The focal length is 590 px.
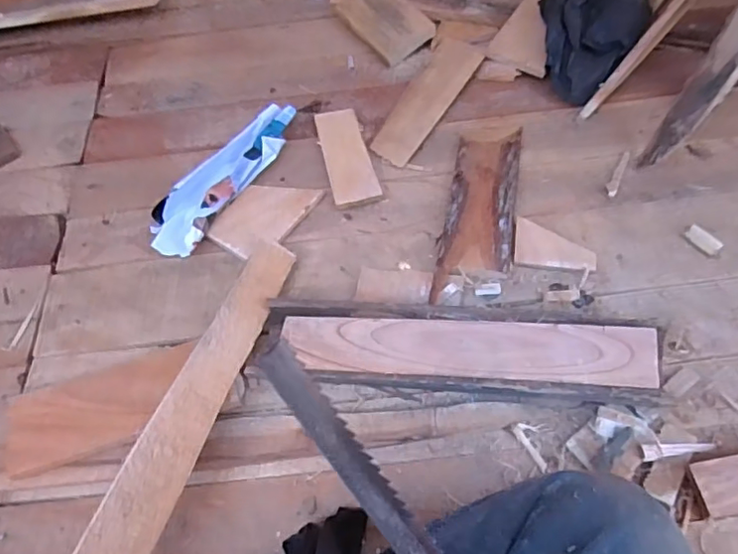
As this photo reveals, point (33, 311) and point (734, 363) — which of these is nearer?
point (734, 363)

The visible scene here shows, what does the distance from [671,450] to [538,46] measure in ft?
1.89

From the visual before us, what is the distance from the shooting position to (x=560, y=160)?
0.80 meters

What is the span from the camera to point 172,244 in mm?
746

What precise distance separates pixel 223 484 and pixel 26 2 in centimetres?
91.6

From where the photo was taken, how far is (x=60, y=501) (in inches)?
24.20

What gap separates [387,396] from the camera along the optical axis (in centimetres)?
64.3

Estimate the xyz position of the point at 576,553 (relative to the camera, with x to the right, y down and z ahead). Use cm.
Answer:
(13.1, 17.4, 36.7)

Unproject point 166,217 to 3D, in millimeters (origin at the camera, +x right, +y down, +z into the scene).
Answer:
(-258, -76, 759)

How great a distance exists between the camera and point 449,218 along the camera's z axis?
0.74 metres

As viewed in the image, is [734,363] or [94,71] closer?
[734,363]

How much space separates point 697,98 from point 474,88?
30.4 centimetres

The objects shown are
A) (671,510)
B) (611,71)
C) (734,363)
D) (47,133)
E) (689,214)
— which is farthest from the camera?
(47,133)

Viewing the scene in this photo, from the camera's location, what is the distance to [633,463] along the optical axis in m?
0.56

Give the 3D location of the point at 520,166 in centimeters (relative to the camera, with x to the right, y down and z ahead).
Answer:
(20.8, -15.2, 79.9)

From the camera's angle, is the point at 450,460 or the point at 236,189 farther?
the point at 236,189

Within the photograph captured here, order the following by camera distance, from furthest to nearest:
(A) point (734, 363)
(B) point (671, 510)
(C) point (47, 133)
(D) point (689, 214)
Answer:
(C) point (47, 133)
(D) point (689, 214)
(A) point (734, 363)
(B) point (671, 510)

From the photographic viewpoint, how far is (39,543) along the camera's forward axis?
60.2cm

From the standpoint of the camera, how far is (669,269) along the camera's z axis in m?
0.69

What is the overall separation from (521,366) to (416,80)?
0.50 meters

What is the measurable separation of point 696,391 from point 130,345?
64.1 centimetres

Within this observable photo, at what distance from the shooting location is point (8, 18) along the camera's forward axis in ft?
3.35

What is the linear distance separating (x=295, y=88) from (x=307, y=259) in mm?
325
